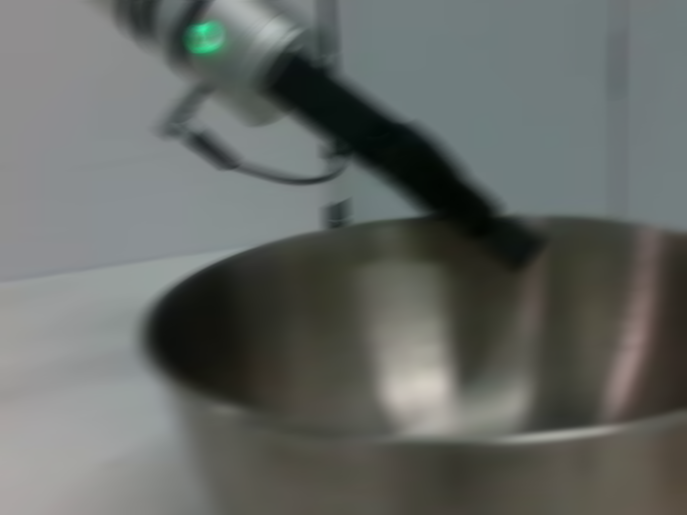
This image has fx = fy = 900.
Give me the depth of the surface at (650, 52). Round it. Around 66 centimeters
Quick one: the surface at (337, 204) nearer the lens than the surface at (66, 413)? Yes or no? No
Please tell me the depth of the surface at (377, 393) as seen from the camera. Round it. Around 44 centimeters
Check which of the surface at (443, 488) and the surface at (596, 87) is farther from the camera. The surface at (596, 87)
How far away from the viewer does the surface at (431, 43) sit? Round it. Around 88 centimeters
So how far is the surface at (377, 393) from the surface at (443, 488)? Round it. Around 21 centimeters
